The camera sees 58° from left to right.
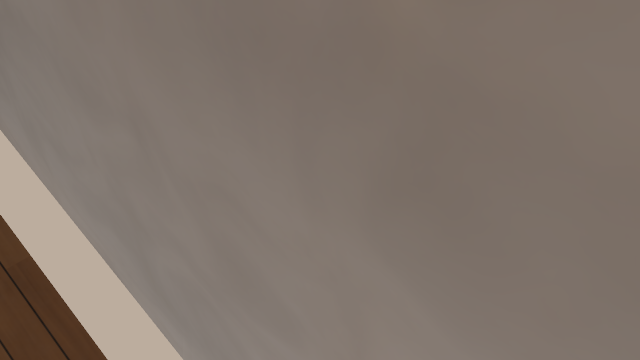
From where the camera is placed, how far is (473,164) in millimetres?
565

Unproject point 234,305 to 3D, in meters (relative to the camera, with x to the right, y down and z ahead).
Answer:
(-0.199, 0.292, 1.340)

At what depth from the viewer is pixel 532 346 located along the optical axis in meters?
0.635

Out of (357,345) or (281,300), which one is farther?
(281,300)

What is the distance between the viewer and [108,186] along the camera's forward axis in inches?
64.85

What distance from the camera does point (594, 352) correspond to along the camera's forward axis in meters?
0.571

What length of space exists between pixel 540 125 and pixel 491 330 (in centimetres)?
29.2

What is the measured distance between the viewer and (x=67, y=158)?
1.853 metres

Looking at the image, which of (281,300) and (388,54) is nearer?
(388,54)

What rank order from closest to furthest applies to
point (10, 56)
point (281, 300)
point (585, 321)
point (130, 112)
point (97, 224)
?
point (585, 321)
point (281, 300)
point (130, 112)
point (10, 56)
point (97, 224)

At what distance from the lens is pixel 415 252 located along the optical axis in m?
0.709

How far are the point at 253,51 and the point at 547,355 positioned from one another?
505 mm

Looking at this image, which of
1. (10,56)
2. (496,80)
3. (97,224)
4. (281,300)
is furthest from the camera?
(97,224)

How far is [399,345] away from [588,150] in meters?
0.485

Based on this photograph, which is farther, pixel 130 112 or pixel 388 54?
pixel 130 112

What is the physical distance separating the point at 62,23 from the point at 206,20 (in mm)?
608

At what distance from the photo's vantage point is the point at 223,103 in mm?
884

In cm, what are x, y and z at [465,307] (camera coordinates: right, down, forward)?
(17.4, 15.3, 69.0)

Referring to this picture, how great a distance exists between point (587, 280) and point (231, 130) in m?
0.566

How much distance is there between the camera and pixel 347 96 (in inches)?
25.80

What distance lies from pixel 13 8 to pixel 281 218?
1.015 m

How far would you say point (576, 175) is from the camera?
1.590ft

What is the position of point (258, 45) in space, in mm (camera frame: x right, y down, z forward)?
(-78, -172, 736)
